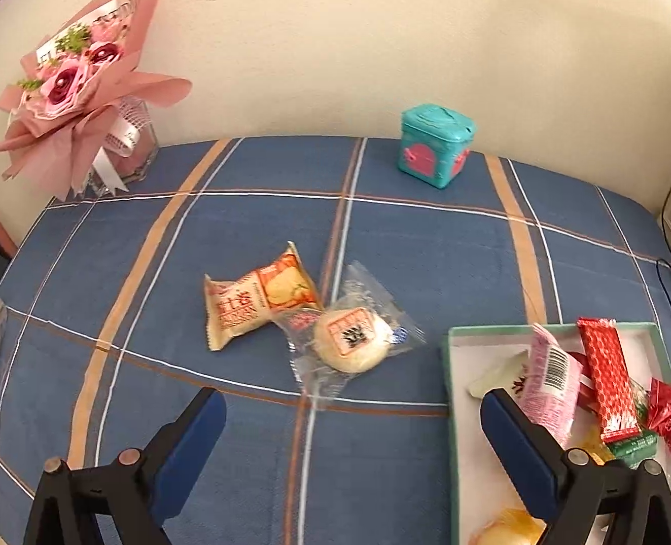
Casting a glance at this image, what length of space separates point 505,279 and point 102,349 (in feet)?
1.392

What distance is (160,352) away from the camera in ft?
0.818

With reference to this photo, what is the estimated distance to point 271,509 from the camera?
173 mm

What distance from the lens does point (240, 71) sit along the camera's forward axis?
414 mm

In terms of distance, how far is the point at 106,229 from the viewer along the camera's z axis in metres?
0.358

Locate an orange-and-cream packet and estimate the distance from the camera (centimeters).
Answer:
(256, 299), 24.4 centimeters

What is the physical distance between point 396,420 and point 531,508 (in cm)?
16.6

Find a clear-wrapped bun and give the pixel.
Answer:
[352,340]

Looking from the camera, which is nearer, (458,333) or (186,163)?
(458,333)

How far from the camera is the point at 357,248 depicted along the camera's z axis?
31.0cm

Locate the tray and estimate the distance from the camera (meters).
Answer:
(504,329), 0.225 meters

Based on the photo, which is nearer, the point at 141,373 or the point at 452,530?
the point at 452,530

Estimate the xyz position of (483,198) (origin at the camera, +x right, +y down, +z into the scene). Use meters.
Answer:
(0.186, -0.098, 0.359)

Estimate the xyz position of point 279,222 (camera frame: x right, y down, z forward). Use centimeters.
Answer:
(-6.1, -5.5, 33.6)

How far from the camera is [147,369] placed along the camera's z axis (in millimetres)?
239

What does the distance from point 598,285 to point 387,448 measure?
315 mm

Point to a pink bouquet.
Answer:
[78,82]

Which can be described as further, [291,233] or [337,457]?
[291,233]

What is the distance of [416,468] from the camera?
189 mm

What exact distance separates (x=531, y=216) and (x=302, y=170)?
11.95 inches

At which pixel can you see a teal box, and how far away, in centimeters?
(433, 145), 33.1 centimeters

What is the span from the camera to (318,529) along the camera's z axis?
0.164 metres
